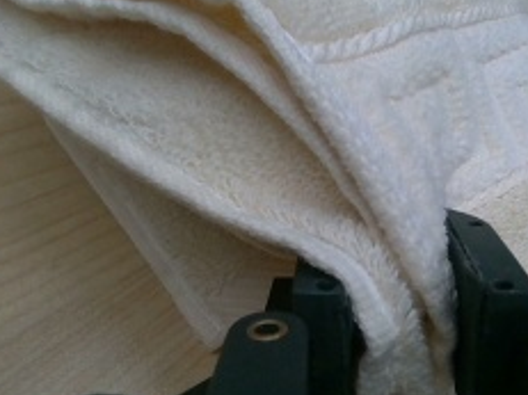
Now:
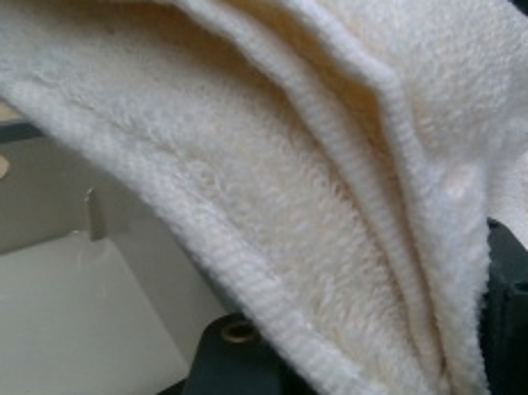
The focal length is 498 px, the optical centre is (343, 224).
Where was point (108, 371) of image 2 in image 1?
out of view
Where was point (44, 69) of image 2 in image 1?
moved
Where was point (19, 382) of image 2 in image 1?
out of view
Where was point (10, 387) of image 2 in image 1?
out of view
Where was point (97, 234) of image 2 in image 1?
out of view
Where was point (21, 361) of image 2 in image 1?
out of view
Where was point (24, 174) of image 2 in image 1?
out of view
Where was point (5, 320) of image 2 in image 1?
out of view
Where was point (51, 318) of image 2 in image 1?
out of view
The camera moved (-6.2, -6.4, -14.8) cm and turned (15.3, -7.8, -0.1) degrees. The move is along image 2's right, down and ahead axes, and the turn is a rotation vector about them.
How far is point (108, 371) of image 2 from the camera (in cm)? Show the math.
Match in image 1: out of view, so can't triangulate
Depth by eye ≈ 27.2 cm
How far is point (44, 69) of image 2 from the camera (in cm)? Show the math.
Match in image 1: it moved, so can't triangulate
Depth by eye ≈ 7.5 cm
